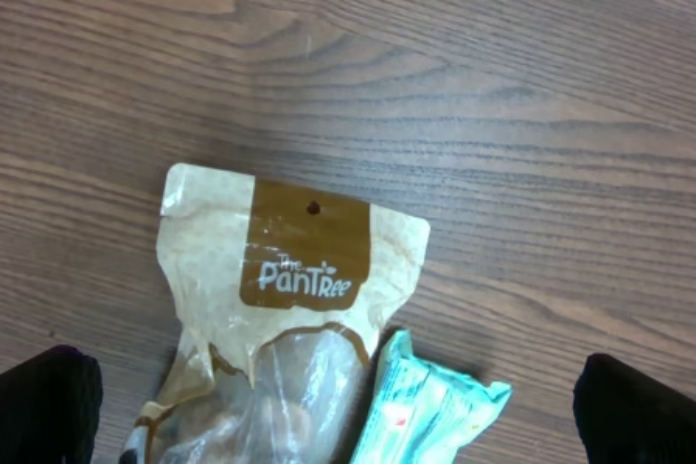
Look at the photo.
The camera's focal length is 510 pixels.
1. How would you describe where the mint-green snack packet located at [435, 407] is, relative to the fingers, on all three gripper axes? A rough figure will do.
6cm to the right, 15cm down, 13cm forward
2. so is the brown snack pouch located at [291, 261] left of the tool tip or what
yes
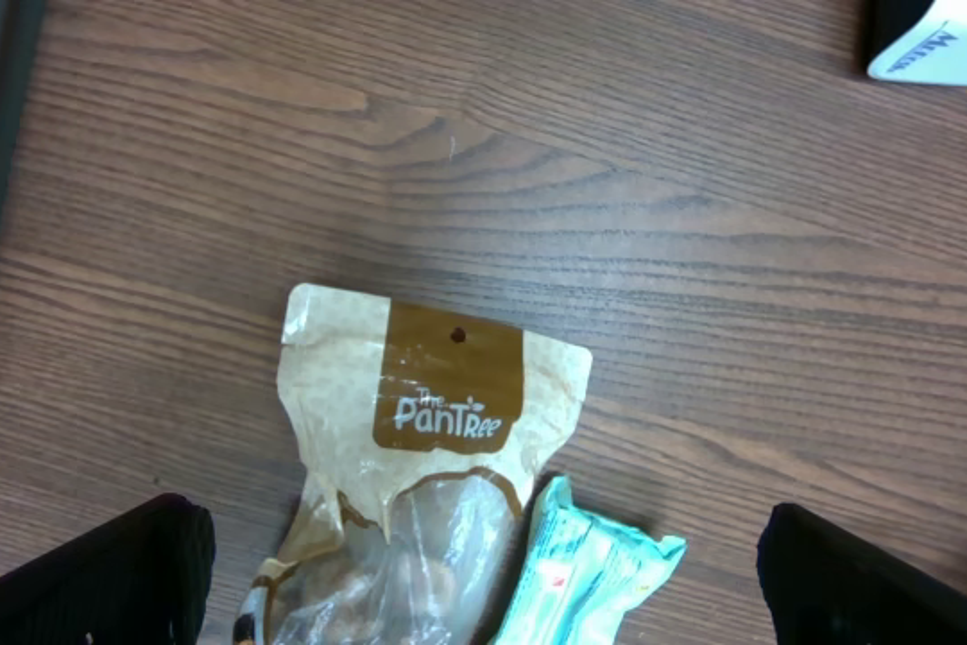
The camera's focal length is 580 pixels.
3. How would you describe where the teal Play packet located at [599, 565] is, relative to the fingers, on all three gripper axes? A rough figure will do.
6cm to the right, 15cm down, 13cm forward
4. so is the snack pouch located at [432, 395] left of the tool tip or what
yes
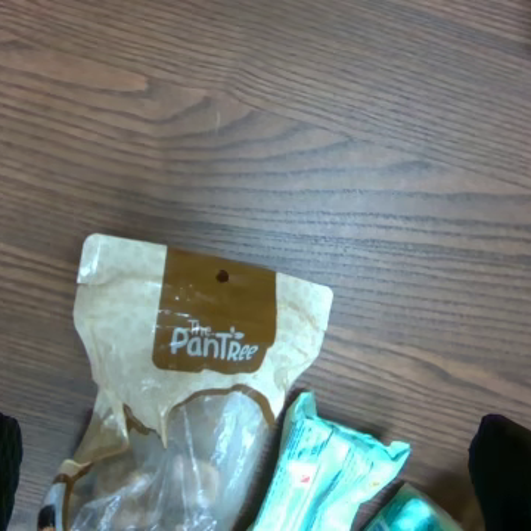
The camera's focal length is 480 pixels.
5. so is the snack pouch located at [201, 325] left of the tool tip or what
yes
